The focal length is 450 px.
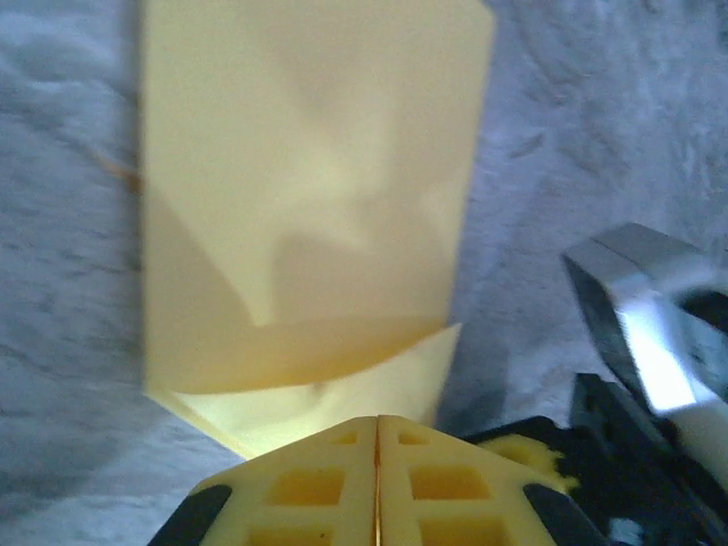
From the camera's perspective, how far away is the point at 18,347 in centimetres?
7.2

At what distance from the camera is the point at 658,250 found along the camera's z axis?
0.361 ft

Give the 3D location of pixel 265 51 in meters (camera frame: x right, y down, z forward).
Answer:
(-0.021, -0.045, 0.090)

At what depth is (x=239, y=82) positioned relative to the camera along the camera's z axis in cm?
8.8

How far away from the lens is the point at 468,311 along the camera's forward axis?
16.2 centimetres

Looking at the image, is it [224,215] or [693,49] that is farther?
[693,49]

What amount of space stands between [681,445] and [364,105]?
0.133m

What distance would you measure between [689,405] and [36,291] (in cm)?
13.9

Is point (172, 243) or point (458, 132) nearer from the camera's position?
point (172, 243)

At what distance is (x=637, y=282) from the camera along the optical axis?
0.338ft

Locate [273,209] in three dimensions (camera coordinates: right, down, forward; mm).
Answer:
(-21, -14, 99)

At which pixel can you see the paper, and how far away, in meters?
(307,171), 0.103 meters

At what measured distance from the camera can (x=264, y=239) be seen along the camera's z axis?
3.91 inches

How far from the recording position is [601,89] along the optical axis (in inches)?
7.90

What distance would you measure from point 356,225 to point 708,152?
14.94 inches

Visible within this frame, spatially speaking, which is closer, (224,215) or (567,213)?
(224,215)

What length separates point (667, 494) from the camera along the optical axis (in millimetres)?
117
